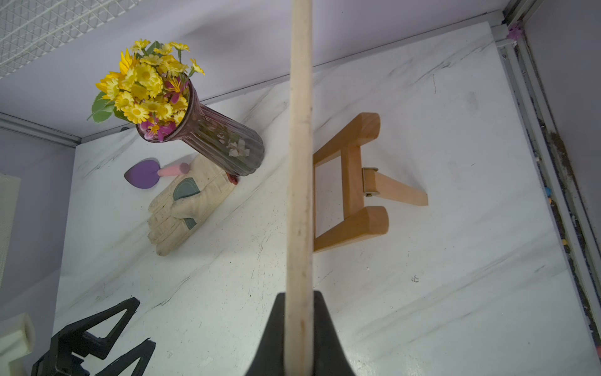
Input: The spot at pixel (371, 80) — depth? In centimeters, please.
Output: 42.4 centimeters.
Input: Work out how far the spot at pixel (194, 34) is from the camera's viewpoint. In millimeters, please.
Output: 390 millimeters.
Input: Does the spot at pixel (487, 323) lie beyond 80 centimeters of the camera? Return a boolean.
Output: False
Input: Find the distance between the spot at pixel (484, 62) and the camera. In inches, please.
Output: 14.5 inches.
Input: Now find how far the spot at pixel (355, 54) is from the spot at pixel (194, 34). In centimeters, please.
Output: 32.0 centimeters.
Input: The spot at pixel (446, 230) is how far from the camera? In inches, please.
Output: 13.6 inches.
